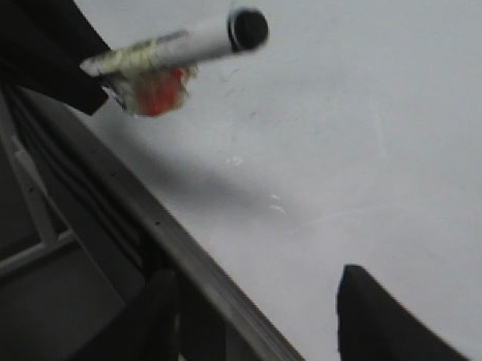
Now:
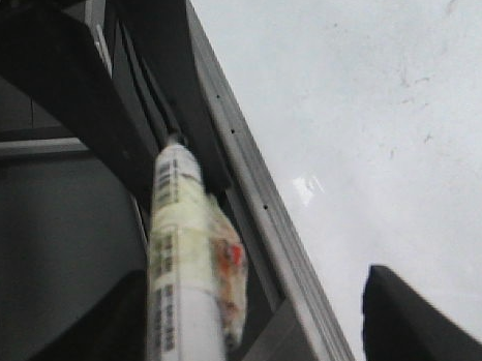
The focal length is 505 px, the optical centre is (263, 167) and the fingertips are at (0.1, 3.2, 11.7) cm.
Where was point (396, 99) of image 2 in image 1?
[221, 95]
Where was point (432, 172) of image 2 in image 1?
[264, 139]
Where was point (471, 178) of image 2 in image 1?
[291, 131]
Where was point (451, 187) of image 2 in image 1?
[282, 144]
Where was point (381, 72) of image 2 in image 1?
[204, 79]
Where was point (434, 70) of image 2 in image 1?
[239, 63]
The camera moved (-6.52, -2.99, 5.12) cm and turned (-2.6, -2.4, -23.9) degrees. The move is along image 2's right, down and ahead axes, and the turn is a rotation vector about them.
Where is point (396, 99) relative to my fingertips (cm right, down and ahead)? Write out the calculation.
Same point in image 1: (221, 95)
Lens distortion: small
Without the rotation = (221, 95) rotated by (2.6, 2.4, 23.9) degrees = (279, 66)
Shift in x = 279 - 396 = -117 px
Pixels from centre = 279 - 263 = 16 px
Depth = (focal length × move right - pixels from centre × move ahead) / shift = (505 × (-6.52) - 16 × 5.12) / (-117) = (-3292.6 - 81.92) / (-117) = -3374.52 / (-117) = 28.8 cm
Right of the camera = (x - centre x) × depth / focal length = (396 - 263) × 28.8 / 505 = 7.6 cm
Down from the camera = (y - centre y) × depth / focal length = (99 - 167) × 28.8 / 505 = -3.9 cm
From the fingertips = (right, down, depth) - fingertips = (7.6, -3.9, 28.8) - (0.1, 3.2, 11.7) = (7.5, -7.1, 17.1) cm
Between the fingers? no
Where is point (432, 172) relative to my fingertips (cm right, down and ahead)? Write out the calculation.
Same point in image 1: (264, 139)
Lens distortion: small
Without the rotation = (264, 139) rotated by (2.6, 2.4, 23.9) degrees = (301, 124)
Shift in x = 301 - 432 = -131 px
Pixels from centre = 301 - 263 = 38 px
Depth = (focal length × move right - pixels from centre × move ahead) / shift = (505 × (-6.52) - 38 × 5.12) / (-131) = (-3292.6 - 194.56) / (-131) = -3487.16 / (-131) = 26.6 cm
Right of the camera = (x - centre x) × depth / focal length = (432 - 263) × 26.6 / 505 = 8.9 cm
Down from the camera = (y - centre y) × depth / focal length = (172 - 167) × 26.6 / 505 = 0.3 cm
From the fingertips = (right, down, depth) - fingertips = (8.9, 0.3, 26.6) - (0.1, 3.2, 11.7) = (8.8, -2.9, 14.9) cm
Between the fingers? no
